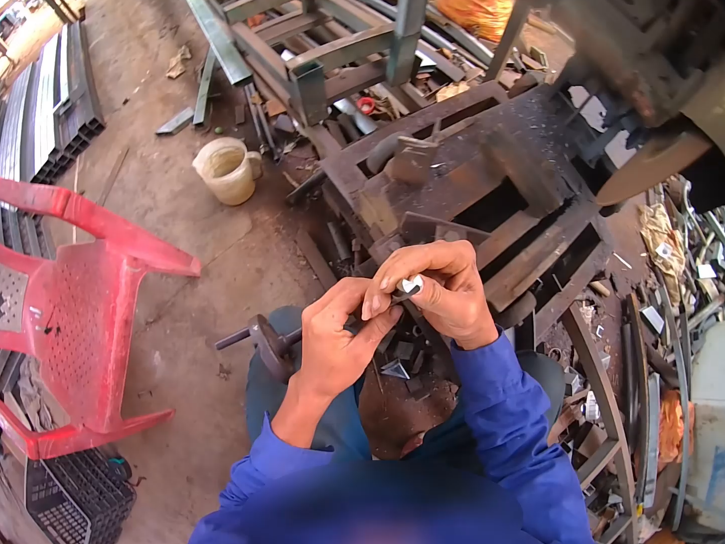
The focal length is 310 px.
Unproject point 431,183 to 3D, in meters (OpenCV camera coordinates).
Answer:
(0.106, -0.134, 0.450)

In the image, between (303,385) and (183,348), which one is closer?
(303,385)

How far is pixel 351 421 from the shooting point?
439 mm

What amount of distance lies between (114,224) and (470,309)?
61.3 cm

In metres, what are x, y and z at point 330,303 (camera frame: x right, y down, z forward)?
(-0.029, 0.029, 0.277)

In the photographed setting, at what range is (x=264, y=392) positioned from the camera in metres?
0.404

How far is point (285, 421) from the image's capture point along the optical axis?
0.307 m

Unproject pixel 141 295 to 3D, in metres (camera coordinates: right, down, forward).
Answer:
(-0.657, 0.070, 0.745)

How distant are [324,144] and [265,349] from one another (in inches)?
19.81

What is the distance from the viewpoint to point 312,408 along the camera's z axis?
0.295 meters

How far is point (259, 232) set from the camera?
82.3cm

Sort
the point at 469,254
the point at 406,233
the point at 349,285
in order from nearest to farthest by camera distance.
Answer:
the point at 469,254 → the point at 349,285 → the point at 406,233

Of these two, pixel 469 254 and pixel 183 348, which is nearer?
pixel 469 254

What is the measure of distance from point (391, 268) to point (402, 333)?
21.87 inches

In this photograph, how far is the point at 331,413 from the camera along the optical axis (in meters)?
0.427

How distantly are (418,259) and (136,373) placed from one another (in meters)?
0.938

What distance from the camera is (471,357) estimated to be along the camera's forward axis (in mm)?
295

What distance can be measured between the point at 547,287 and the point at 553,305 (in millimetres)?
143

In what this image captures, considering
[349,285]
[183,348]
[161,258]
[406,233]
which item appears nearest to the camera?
[349,285]

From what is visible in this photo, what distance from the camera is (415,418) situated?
0.748m

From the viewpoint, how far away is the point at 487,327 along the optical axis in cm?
27.1

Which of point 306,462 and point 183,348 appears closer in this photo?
point 306,462

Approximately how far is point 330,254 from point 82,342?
0.657 m
